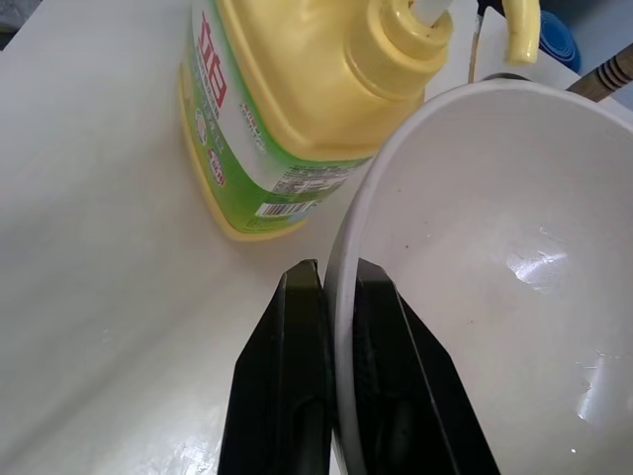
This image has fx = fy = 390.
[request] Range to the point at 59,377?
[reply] 19.1 centimetres
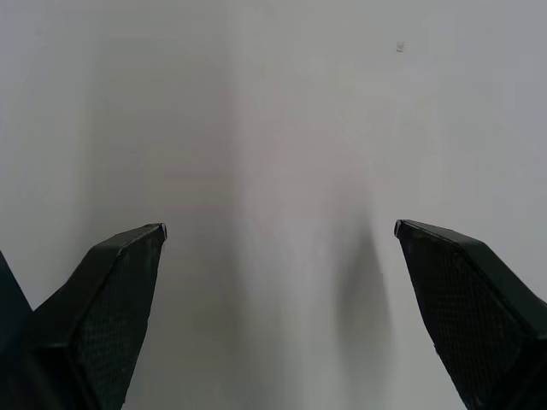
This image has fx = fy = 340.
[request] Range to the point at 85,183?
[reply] 12.3 centimetres
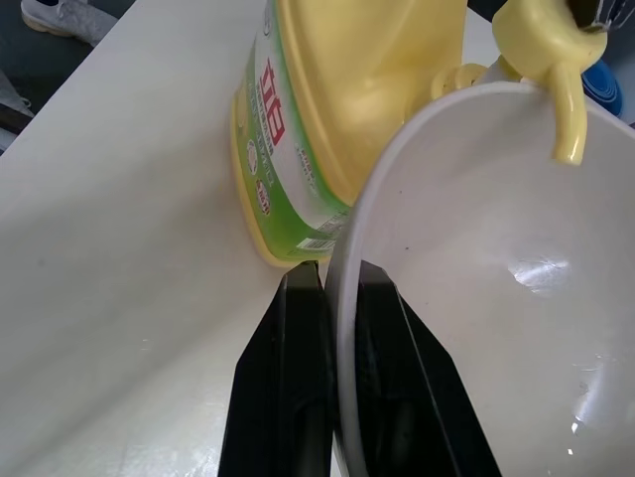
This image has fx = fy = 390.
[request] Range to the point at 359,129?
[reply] 14.7 centimetres
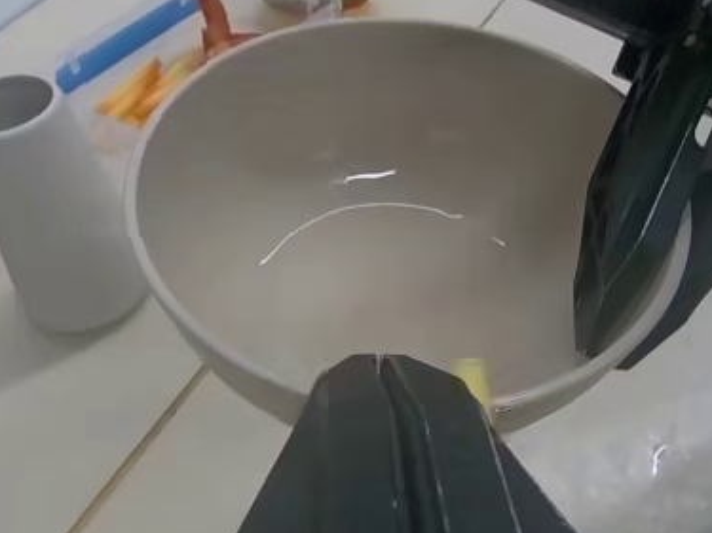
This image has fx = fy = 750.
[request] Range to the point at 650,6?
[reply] 19.3 centimetres
